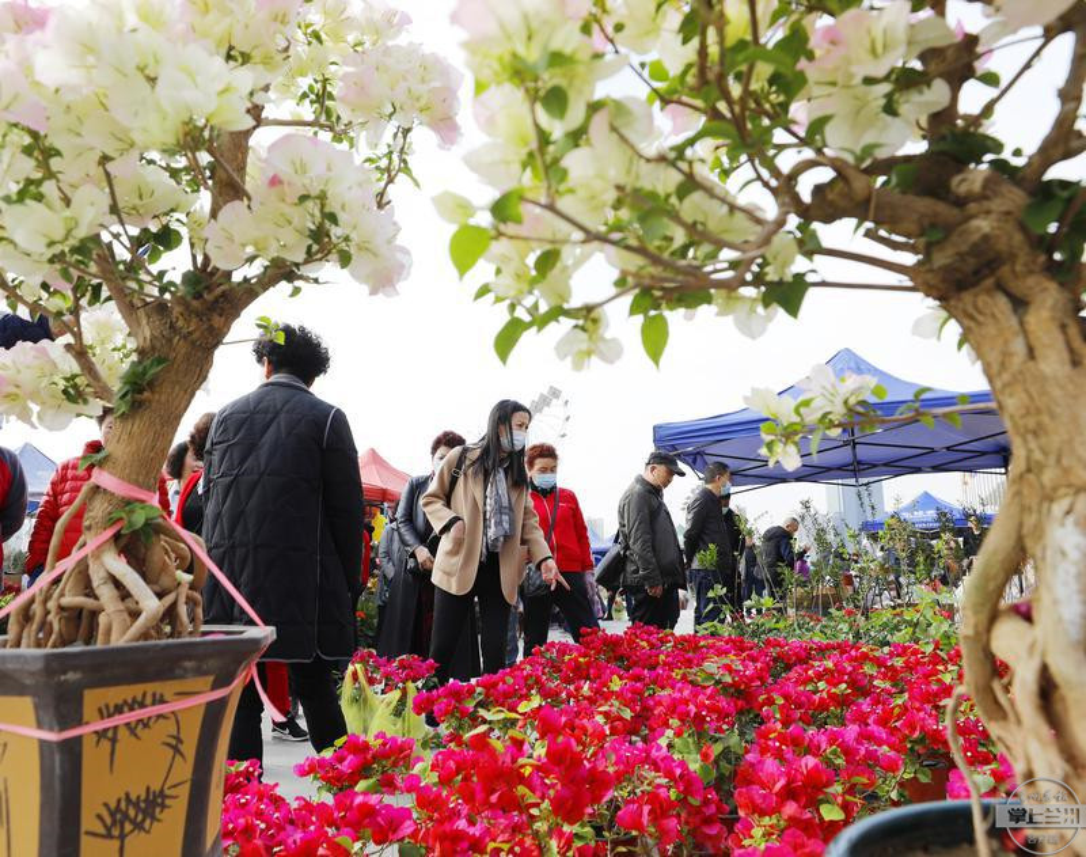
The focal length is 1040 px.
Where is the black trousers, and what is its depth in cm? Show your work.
Location: (462, 615)
Endpoints: (443, 682), (497, 556)
Size in the image = √((497 - 443)² + (682 - 556)²) = 137 px
True size ≈ 61.6 cm
Distance from the camera = focal length × true size / size in the image = 1040 × 61.6 / 137 = 467.6 cm
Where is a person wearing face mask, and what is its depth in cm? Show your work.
Location: (485, 535)
Endpoints: (447, 679), (504, 399)
Size in the image = √((504 - 447)² + (679 - 399)²) = 286 px
True size ≈ 129.2 cm
Distance from the camera = focal length × true size / size in the image = 1040 × 129.2 / 286 = 469.8 cm
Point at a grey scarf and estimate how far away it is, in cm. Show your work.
Location: (497, 512)
Endpoints: (496, 552), (500, 467)
Size in the image = √((500 - 496)² + (552 - 467)²) = 85 px
True size ≈ 37.6 cm
Distance from the camera = focal length × true size / size in the image = 1040 × 37.6 / 85 = 460.0 cm
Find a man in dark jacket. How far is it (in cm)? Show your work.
Location: (285, 529)
Endpoints: (281, 329), (318, 749)
Size in the image = √((318 - 281)² + (749 - 329)²) = 422 px
True size ≈ 147.0 cm
Distance from the camera = focal length × true size / size in the image = 1040 × 147.0 / 422 = 362.3 cm
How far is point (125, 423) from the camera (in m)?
2.43
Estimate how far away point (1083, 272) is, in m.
1.85
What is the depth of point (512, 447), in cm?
482.0
